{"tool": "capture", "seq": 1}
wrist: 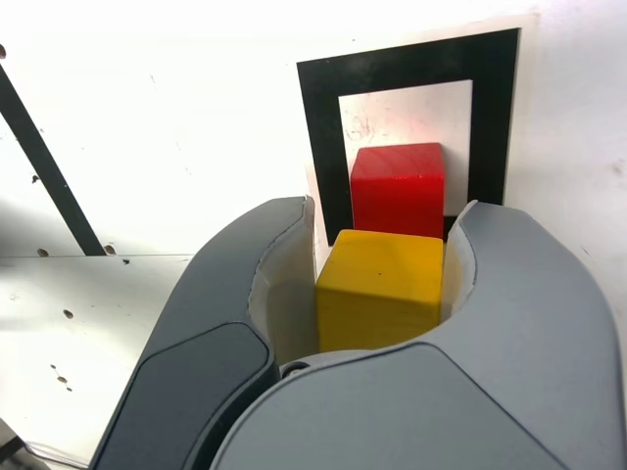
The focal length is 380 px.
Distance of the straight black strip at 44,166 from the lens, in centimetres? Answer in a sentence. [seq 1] The estimated depth of the straight black strip at 44,166 from the camera is 24.9 cm.
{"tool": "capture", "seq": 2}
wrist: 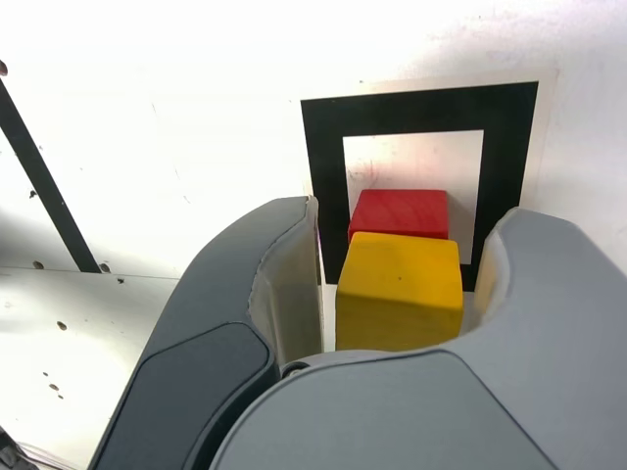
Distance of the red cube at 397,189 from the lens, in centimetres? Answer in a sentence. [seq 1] The depth at the red cube at 397,189 is 16.7 cm.
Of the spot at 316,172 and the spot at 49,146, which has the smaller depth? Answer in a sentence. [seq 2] From the camera's viewpoint, the closer of the spot at 316,172 and the spot at 49,146 is the spot at 316,172.
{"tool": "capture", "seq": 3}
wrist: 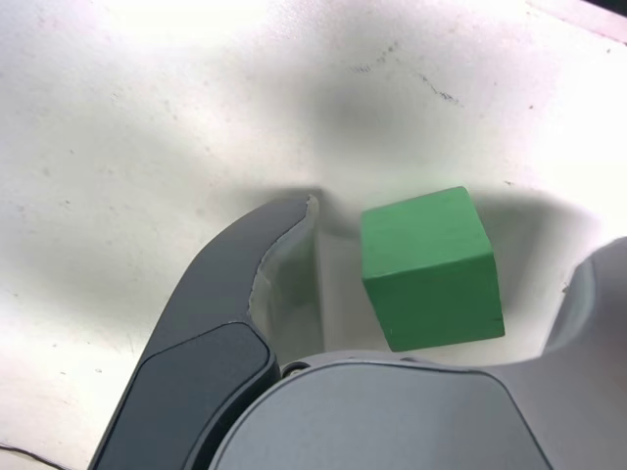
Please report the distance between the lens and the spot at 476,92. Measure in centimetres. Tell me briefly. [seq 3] The spot at 476,92 is at a depth of 12.1 cm.
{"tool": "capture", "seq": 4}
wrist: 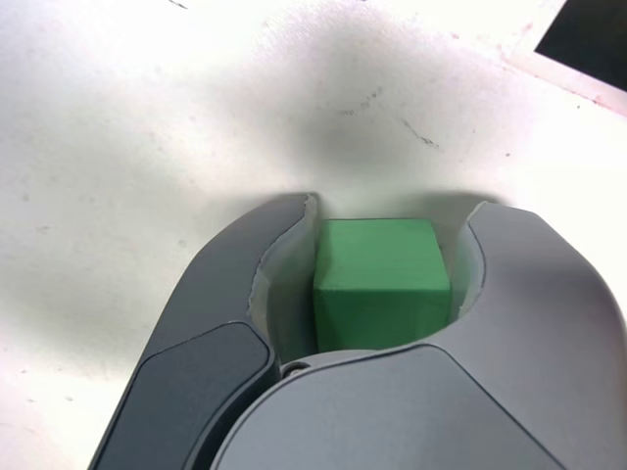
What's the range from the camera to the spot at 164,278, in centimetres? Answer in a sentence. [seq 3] The camera is separated from the spot at 164,278 by 18.7 cm.
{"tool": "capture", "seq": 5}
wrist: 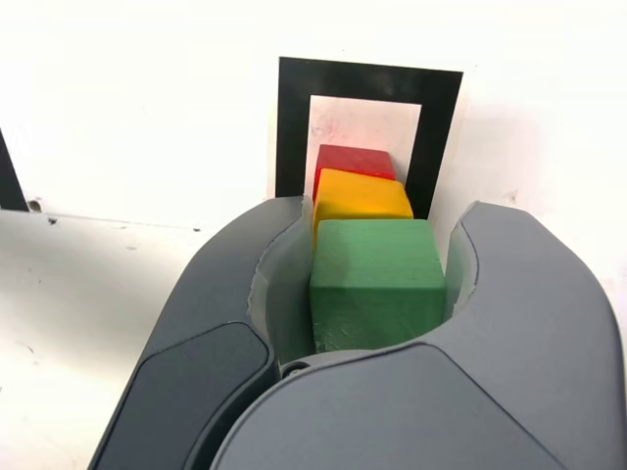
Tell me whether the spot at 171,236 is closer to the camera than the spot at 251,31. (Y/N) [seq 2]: N.
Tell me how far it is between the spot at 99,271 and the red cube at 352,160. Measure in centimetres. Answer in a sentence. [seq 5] Taking depth into account, the spot at 99,271 and the red cube at 352,160 are 20.5 cm apart.
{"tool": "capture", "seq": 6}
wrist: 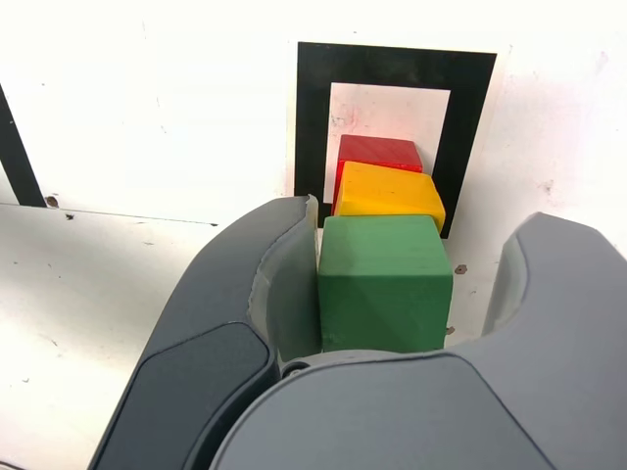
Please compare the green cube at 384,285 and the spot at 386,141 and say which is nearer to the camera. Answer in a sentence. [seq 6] The nearer to the camera, of the green cube at 384,285 and the spot at 386,141, is the green cube at 384,285.
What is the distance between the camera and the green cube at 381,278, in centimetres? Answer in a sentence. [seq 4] In camera coordinates, the green cube at 381,278 has a depth of 11.4 cm.
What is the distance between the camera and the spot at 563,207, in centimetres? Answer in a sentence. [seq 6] The spot at 563,207 appears at a camera distance of 22.2 cm.
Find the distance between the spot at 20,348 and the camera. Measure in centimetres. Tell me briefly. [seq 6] The spot at 20,348 sits 34.1 cm from the camera.
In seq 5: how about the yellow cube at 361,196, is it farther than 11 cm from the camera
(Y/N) Y.
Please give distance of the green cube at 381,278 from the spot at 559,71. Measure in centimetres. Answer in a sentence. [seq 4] The actual distance between the green cube at 381,278 and the spot at 559,71 is close to 8.0 cm.
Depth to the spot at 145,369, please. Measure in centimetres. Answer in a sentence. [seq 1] The distance from the camera to the spot at 145,369 comes out to 6.9 cm.
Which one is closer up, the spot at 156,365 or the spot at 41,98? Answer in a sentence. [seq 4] Of the spot at 156,365 and the spot at 41,98, the lower depth value goes to the spot at 156,365.
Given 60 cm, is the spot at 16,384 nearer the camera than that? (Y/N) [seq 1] Y.
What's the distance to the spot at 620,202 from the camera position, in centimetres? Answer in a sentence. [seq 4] Looking through the camera, the spot at 620,202 is about 13.3 cm away.
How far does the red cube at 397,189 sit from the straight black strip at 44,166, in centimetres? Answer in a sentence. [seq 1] Between the straight black strip at 44,166 and the red cube at 397,189, the distance is 22.9 cm.
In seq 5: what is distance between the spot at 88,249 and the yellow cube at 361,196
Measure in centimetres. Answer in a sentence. Between the spot at 88,249 and the yellow cube at 361,196, the distance is 21.0 cm.
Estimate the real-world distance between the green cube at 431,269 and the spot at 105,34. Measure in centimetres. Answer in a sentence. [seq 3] Measured in 3D, the distance from the green cube at 431,269 to the spot at 105,34 is 12.6 cm.
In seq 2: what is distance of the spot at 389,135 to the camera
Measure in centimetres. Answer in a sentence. Along the camera's viewing axis, the spot at 389,135 is 17.3 cm out.
